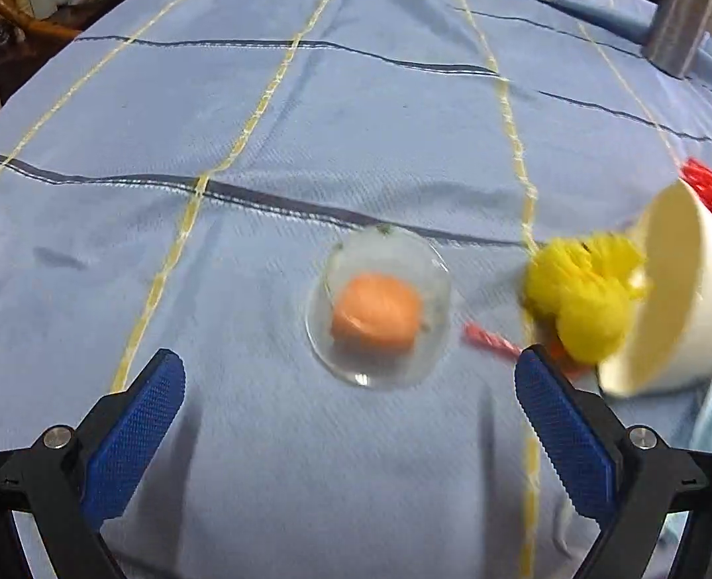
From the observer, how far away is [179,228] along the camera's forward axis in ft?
0.562

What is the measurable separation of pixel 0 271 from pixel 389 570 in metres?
0.215

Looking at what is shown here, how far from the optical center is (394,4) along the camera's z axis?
32.0 cm

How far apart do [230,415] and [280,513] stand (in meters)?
0.039

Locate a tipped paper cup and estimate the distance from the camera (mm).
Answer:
[681,297], 115 mm

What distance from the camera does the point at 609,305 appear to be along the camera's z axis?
0.121 m

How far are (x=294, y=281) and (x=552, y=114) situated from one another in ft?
0.704

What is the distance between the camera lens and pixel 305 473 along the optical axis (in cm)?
12.7

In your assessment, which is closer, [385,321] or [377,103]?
[385,321]

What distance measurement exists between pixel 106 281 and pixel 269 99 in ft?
0.478

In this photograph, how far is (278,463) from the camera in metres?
0.128

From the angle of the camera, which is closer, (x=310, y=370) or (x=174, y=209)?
(x=310, y=370)

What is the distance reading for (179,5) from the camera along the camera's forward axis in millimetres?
306

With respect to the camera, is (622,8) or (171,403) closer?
(171,403)

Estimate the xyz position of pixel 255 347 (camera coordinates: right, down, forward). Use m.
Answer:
(-0.037, 0.022, 0.148)

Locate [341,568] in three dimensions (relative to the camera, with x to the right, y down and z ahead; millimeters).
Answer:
(-4, 92, 111)

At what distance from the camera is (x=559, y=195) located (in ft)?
0.656

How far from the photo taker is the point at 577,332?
13.0 centimetres

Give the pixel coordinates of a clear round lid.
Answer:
(380, 313)
